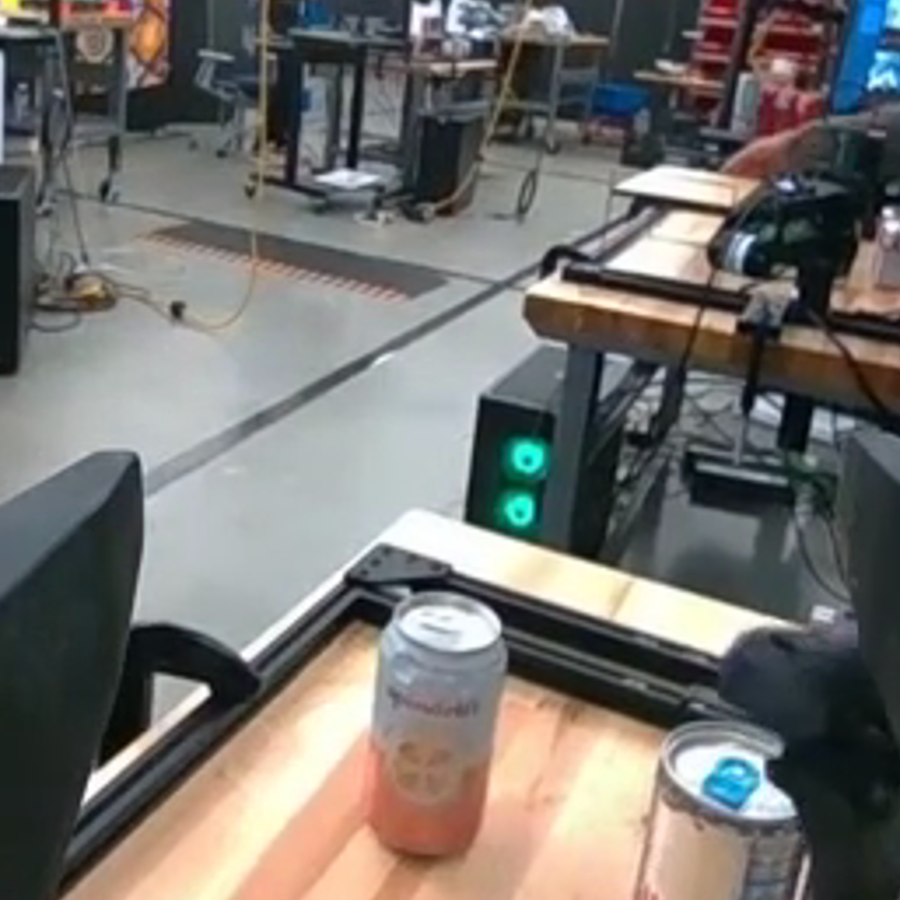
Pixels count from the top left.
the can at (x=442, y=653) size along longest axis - 13.2 cm
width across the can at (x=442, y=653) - 6.2 cm
